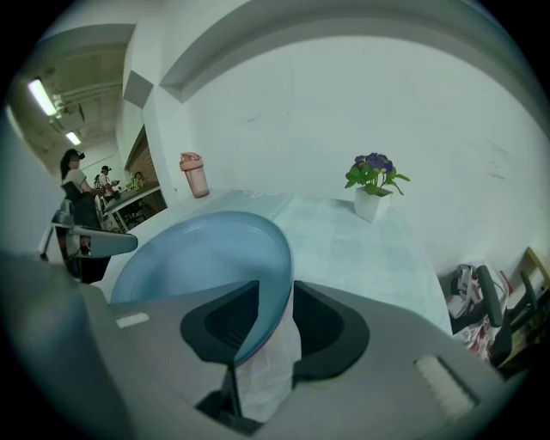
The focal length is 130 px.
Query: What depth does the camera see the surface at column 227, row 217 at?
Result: 201mm
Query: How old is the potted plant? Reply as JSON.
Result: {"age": null, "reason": "can't tell from the photo"}
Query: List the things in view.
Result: In view are a blue plate, a pinkish bottle, a potted flowering plant, a covered table, a gripper, people in the background and ceiling lights.
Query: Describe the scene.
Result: A gripper holds a blue plate over a table with a pale cover, set against a white wall. A pinkish bottle and a flowering plant in a white pot stand on the table. People are visible in the room beyond on the left, and there are dark chair-like items on the right.
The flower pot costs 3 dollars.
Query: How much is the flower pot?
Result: The flower pot costs 3 dollars.
